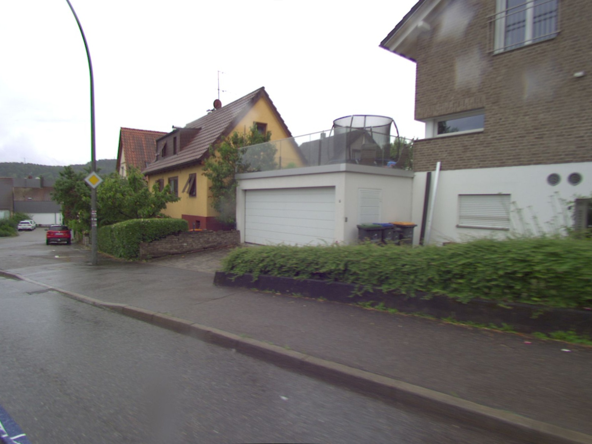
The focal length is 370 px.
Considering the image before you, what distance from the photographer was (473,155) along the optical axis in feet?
36.3

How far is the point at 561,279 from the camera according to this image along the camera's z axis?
438 cm

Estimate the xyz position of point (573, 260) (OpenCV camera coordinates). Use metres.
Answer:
(3.12, 0.42, 4.31)

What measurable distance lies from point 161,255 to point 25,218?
6464cm

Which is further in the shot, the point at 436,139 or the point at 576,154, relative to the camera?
the point at 436,139

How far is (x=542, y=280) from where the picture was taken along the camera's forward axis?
14.7 feet

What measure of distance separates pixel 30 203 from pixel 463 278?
270 feet

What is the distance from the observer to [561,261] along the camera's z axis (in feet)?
14.3

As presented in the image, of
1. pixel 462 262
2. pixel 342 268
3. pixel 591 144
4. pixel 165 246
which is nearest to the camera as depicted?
pixel 462 262

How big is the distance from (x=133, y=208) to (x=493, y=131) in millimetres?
13439

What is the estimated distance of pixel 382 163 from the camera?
531 inches

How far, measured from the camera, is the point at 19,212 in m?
67.1

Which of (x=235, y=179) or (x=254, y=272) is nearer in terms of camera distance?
(x=254, y=272)

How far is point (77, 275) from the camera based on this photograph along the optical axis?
10209 mm

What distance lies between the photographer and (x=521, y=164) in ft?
33.3

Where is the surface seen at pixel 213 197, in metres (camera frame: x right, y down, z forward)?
(-3.75, -1.10, 16.55)

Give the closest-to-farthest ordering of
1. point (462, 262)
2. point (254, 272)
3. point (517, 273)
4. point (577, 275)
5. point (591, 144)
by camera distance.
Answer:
1. point (577, 275)
2. point (517, 273)
3. point (462, 262)
4. point (254, 272)
5. point (591, 144)

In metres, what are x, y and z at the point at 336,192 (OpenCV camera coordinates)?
(1.19, -0.86, 11.05)

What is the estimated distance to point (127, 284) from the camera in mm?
12361

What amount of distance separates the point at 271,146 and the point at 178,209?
690 cm

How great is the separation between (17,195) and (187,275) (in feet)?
258

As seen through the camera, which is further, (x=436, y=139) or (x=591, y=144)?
(x=436, y=139)

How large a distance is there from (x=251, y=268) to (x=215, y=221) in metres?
9.58
